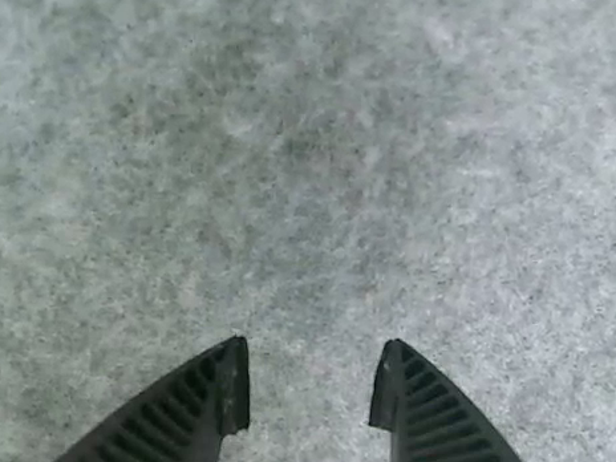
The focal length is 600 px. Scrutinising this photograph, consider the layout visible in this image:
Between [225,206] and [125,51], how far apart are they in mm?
43

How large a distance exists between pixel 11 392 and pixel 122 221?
1.97 inches

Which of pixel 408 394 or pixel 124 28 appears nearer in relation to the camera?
pixel 408 394

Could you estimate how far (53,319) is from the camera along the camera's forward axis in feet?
0.469

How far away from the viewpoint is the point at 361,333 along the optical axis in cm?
15.2

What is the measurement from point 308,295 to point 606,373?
3.22 inches

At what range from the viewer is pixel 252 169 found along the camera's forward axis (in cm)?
14.6

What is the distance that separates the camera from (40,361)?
0.143 m

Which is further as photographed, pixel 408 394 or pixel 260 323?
pixel 260 323

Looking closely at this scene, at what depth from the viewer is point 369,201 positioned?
0.150m

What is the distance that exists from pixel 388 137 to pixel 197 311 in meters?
0.064

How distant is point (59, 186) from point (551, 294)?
0.126m

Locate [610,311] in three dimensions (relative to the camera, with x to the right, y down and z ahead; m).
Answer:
(0.079, 0.021, 0.158)

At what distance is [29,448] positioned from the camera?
144mm

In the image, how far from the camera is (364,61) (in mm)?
148

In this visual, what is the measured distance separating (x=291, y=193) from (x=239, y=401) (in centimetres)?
5.3

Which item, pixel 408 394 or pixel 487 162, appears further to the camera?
pixel 487 162

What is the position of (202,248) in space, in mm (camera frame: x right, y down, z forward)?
(-26, 4, 146)

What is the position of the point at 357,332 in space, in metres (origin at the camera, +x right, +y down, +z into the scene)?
(0.013, 0.026, 0.152)

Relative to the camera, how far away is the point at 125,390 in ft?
0.479

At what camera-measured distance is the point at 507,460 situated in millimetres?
92
